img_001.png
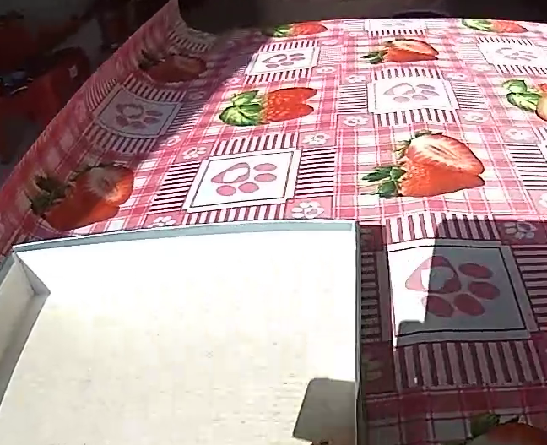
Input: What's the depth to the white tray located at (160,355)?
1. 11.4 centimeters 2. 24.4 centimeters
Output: 2. 24.4 centimeters
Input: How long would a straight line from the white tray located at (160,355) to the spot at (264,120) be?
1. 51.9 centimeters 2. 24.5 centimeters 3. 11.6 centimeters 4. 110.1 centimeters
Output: 2. 24.5 centimeters
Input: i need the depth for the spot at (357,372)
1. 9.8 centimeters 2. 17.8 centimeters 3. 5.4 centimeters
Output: 2. 17.8 centimeters
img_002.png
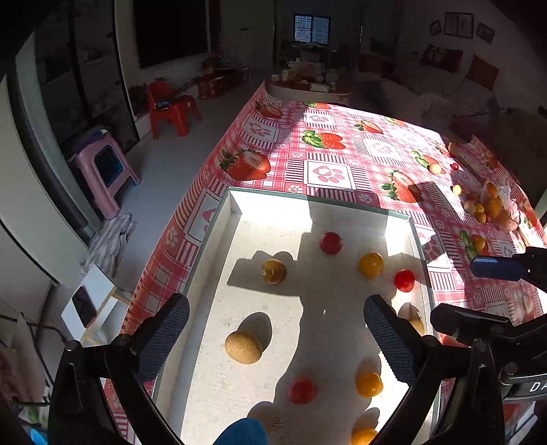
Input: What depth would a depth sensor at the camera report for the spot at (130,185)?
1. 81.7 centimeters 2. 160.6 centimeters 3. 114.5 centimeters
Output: 3. 114.5 centimeters
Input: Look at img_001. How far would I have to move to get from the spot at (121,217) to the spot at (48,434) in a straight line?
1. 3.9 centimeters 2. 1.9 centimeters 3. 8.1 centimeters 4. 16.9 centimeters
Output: 4. 16.9 centimeters
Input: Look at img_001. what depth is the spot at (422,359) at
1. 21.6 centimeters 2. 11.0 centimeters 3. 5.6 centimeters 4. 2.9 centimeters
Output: 1. 21.6 centimeters
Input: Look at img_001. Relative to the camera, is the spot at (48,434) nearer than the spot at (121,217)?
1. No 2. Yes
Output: 2. Yes
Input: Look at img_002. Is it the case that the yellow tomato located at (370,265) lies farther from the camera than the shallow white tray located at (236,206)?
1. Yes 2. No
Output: 2. No
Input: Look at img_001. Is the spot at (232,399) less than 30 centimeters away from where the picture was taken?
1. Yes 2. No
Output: 1. Yes
